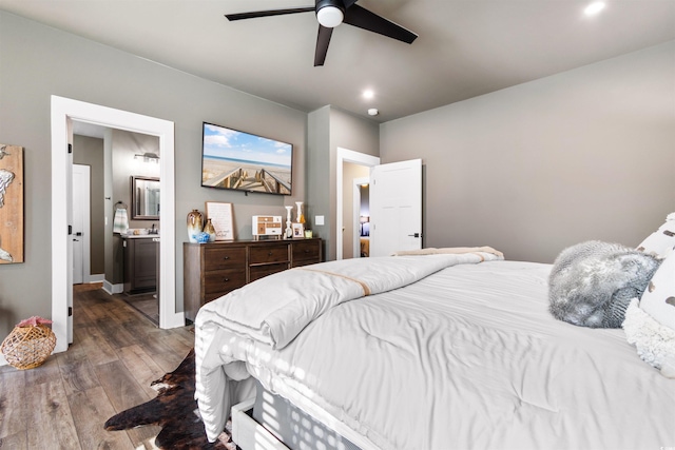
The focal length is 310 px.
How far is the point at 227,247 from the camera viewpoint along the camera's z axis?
126 inches

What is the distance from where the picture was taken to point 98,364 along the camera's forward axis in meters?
2.37

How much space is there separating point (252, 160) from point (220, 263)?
4.51ft

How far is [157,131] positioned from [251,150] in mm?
1020

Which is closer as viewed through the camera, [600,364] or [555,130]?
[600,364]

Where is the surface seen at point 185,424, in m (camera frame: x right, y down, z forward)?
(-0.80, 1.04, 1.63)

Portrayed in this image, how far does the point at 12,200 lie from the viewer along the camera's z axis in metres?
2.41

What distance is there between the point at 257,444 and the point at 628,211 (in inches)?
146

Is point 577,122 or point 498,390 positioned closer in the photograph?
point 498,390

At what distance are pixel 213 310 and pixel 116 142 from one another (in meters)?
4.98

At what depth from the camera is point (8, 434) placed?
1558mm

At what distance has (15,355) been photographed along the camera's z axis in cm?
219

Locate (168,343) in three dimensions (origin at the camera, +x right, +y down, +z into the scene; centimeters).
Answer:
(-152, 106, 280)

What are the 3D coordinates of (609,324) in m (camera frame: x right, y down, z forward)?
(0.80, 0.29, 0.92)

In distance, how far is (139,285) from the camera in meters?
4.73

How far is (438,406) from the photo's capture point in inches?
28.3

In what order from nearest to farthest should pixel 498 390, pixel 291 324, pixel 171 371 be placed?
pixel 498 390
pixel 291 324
pixel 171 371

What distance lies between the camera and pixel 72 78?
2686 mm

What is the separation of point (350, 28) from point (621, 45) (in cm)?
247

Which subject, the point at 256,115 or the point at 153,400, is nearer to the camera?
the point at 153,400

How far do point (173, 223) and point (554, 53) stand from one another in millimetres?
4072

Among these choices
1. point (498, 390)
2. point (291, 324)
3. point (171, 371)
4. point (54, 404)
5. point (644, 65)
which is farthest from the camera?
point (644, 65)

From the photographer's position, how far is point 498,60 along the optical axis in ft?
10.0
